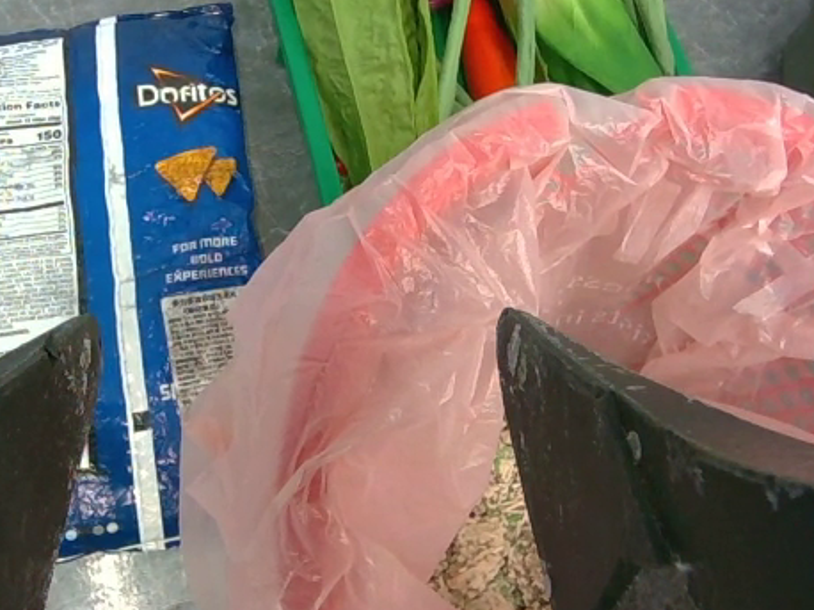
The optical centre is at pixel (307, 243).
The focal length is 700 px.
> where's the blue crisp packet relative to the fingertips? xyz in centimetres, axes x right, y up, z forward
-11.1, 4.9, 23.4
